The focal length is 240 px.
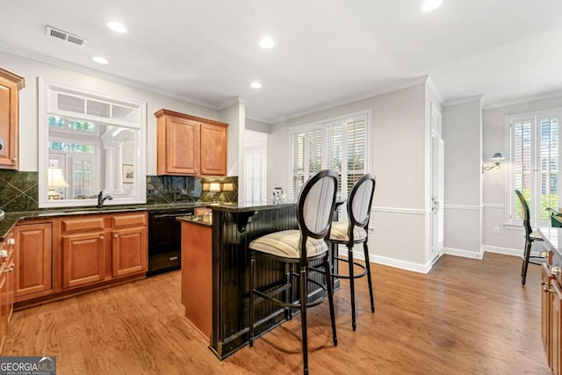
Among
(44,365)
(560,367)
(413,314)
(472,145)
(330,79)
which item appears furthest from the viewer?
(472,145)

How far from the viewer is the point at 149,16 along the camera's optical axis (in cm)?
226

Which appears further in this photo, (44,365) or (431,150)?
(431,150)

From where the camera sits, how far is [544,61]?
10.0ft

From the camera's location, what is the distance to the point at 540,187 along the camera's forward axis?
13.6ft

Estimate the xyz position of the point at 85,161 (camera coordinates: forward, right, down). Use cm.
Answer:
(357, -285, -38)

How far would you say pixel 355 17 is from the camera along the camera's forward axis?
7.42ft

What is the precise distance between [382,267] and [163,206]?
3435mm

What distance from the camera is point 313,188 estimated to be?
5.39 ft

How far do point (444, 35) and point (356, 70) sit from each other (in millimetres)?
1046

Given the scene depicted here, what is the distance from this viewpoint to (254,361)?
173cm

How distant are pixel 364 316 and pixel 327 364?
0.79 m

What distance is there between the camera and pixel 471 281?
10.5 ft

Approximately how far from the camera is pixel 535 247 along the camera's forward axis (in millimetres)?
4309

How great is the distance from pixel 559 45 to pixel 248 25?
11.2 ft

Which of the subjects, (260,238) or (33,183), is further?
(33,183)

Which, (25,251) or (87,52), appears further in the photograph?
(87,52)

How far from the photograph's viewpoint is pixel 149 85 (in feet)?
12.5

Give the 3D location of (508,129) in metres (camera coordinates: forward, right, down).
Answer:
(4.45, 4.14, -1.05)

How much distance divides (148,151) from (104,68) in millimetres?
1211

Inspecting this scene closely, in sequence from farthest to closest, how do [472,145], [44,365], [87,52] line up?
[472,145] > [87,52] > [44,365]

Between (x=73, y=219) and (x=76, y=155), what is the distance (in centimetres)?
128

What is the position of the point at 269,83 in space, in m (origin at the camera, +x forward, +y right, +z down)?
(3.81, -0.18, -1.61)
